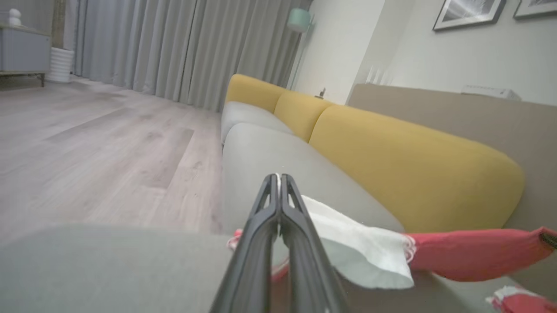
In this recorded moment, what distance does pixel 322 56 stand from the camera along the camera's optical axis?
8.231 feet

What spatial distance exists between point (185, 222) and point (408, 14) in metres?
2.232

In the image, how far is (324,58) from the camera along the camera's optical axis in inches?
95.49

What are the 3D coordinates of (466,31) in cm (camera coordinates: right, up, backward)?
(118.0, 83.7, -125.2)

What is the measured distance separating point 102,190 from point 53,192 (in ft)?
0.546

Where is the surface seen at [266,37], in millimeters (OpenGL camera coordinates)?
(-166, 2000, -3265)

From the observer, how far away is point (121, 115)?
1.887 meters

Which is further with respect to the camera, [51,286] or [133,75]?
[133,75]

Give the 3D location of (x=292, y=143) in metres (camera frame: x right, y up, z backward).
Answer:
(0.083, 0.130, -1.226)

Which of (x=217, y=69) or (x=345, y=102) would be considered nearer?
(x=345, y=102)

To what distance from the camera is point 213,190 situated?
1214 millimetres

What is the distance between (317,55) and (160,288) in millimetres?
2939

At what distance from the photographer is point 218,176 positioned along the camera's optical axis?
1.398 metres

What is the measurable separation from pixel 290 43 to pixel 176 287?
3800 millimetres

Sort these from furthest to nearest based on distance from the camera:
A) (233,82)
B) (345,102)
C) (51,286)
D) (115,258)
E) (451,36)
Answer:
1. (233,82)
2. (345,102)
3. (451,36)
4. (115,258)
5. (51,286)

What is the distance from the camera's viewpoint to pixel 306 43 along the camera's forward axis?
10.169ft

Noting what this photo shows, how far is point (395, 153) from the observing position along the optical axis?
879 millimetres

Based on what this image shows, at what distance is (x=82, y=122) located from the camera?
150.1cm

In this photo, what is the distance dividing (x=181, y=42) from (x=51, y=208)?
9.908ft

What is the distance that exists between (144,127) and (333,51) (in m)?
2.017

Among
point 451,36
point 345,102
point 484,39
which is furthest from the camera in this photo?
point 345,102

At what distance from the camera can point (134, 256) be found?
281 mm

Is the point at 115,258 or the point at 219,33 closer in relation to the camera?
the point at 115,258
